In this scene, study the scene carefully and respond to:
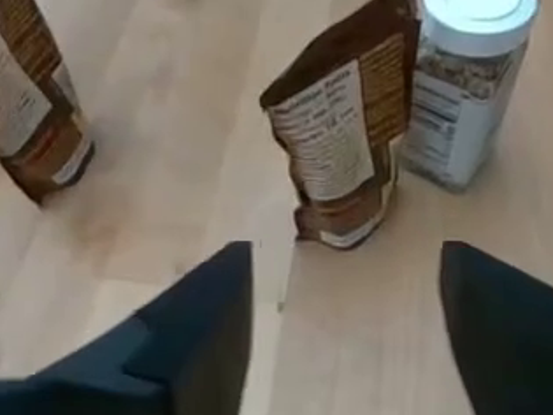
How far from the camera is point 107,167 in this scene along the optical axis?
0.328 m

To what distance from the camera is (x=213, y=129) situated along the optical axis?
1.098 ft

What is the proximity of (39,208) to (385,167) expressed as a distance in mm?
191

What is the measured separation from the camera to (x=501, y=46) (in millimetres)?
213

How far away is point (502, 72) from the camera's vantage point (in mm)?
227

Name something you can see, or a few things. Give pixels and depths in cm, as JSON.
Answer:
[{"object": "sachet", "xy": [341, 118], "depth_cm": 22.2}]

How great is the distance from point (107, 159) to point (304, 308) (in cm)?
14.7

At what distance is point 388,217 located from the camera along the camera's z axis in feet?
0.955

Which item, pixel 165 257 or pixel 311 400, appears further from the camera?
pixel 165 257

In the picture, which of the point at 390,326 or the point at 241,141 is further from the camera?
the point at 241,141

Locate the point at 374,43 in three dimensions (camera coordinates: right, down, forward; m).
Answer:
(0.037, -0.062, 0.211)

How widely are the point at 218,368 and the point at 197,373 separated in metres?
0.010

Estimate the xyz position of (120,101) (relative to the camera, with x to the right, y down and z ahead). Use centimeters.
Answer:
(-9.7, -6.6, 35.5)

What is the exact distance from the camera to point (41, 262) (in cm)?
29.9

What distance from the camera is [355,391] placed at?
248mm

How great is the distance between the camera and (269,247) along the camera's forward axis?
289 millimetres

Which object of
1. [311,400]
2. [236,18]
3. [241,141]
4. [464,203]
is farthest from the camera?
[236,18]
